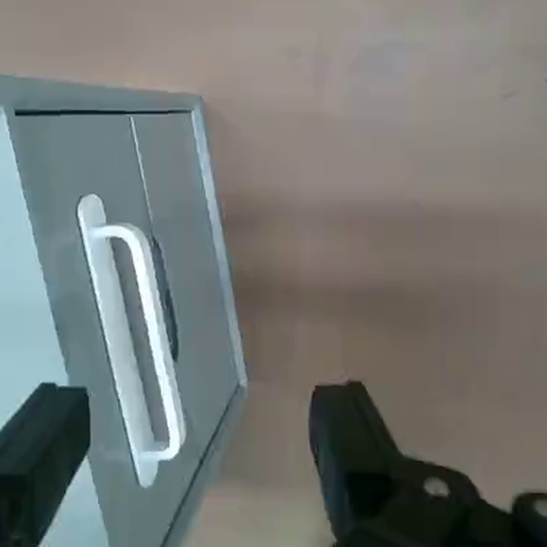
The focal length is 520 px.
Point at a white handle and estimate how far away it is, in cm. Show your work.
Position in the image: (147, 449)
Edge pixels: (112, 224), (166, 460)
Span in pixels = sqrt((166 - 112)^2 + (460 - 224)^2) = 242 px
True span: about 16.6 cm
Distance from the camera = focal length * true span / span in pixels = 520 * 16.6 / 242 = 35.7 cm
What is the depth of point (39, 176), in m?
0.29
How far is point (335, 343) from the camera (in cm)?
58.6
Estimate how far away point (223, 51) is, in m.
0.55
